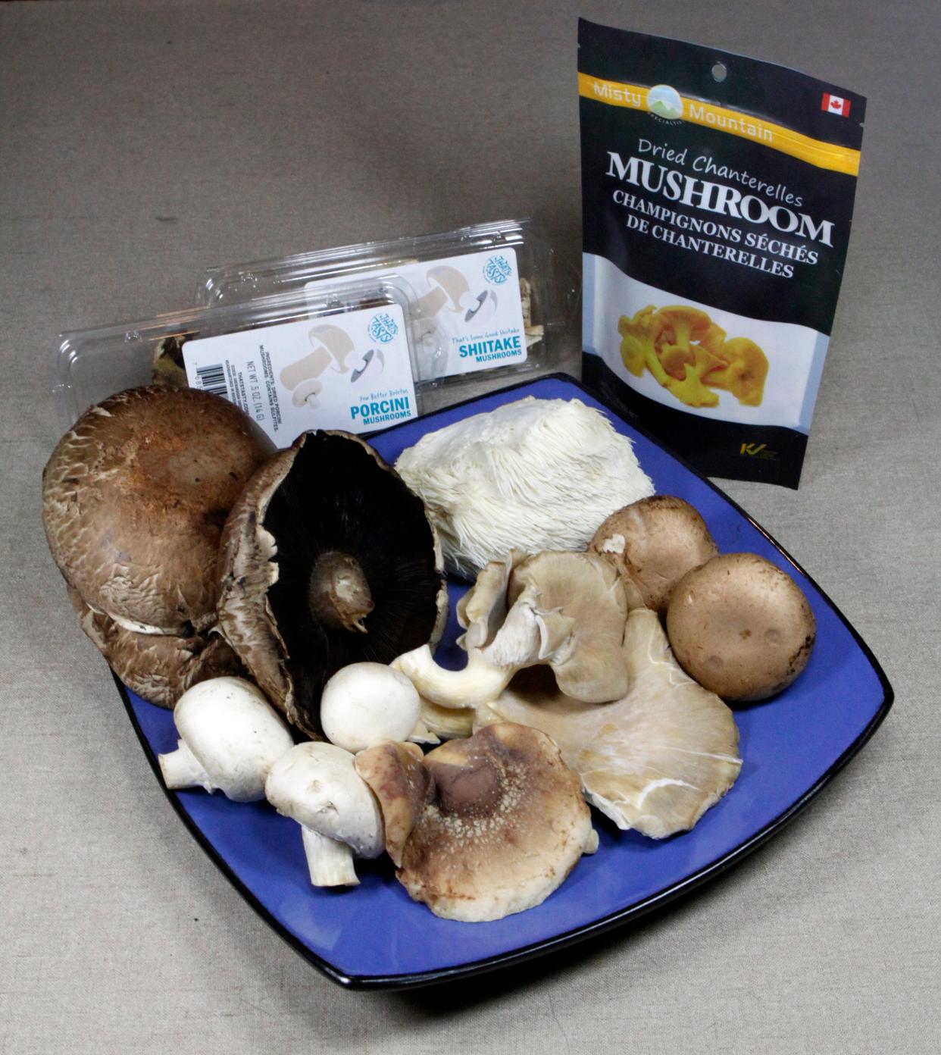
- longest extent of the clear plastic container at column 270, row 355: 186 millimetres.
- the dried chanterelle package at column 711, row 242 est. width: 115 millimetres.
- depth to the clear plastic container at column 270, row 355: 836 millimetres.
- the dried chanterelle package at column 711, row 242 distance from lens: 771 millimetres.
